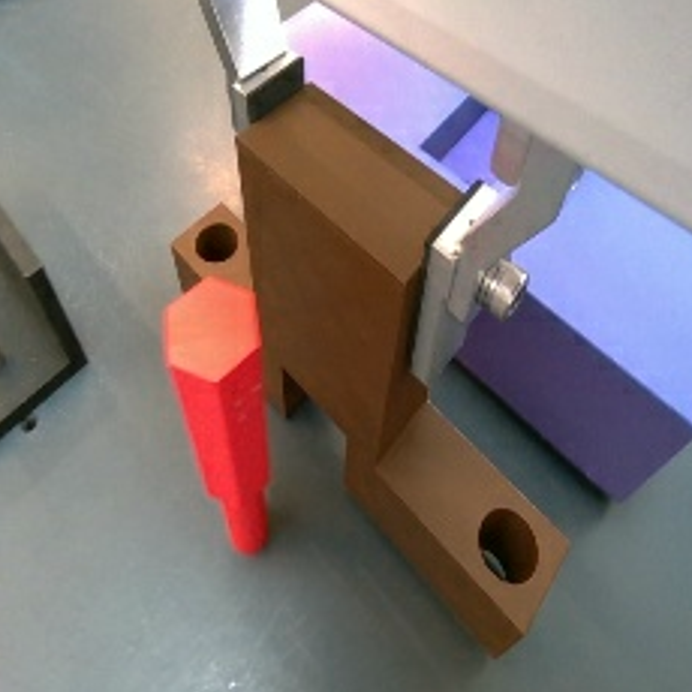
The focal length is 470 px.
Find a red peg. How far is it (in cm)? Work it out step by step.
Pixel: (212, 338)
Edges: (183, 418), (262, 413)
Apparent size = √((262 - 183)² + (418 - 413)²) = 79 px
Actual size ≈ 1.9 cm
Distance = focal length · actual size / apparent size = 470 · 1.9 / 79 = 11.3 cm
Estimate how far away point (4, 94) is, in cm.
29.7
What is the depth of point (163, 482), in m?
0.194
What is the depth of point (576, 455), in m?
0.196
